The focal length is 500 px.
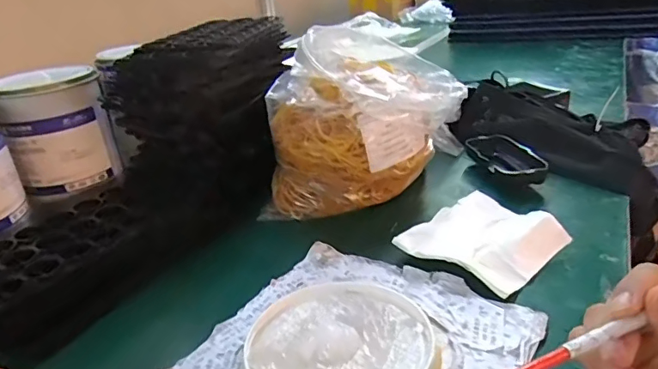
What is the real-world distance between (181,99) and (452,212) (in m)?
0.27

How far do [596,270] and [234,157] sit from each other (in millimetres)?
347

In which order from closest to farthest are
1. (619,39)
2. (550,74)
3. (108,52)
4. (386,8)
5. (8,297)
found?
(8,297) < (108,52) < (550,74) < (619,39) < (386,8)

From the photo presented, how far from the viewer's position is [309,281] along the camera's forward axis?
40.5 centimetres

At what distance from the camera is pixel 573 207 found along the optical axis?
475mm

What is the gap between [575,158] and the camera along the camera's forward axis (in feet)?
1.79

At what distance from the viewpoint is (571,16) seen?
1174 millimetres

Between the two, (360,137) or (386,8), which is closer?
(360,137)

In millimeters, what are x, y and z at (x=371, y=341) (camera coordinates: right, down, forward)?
(28, 102, 323)

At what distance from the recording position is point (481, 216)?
1.471 feet

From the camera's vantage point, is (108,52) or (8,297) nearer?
(8,297)

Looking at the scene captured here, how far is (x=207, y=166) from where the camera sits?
1.635 ft

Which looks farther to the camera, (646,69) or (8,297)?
(646,69)

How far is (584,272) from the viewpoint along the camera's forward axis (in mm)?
388

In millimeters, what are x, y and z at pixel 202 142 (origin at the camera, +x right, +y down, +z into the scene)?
(-127, -42, 496)

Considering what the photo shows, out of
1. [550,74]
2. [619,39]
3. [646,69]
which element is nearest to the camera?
[550,74]

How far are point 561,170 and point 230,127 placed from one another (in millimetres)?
362

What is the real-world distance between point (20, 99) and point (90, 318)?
9.30 inches

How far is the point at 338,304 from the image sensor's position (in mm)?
358

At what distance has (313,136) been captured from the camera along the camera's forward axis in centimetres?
47.1

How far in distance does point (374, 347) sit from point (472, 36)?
1.15 meters

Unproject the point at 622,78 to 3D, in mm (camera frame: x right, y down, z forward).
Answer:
(513, -185, 868)

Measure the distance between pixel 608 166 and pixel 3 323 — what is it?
55.9 centimetres
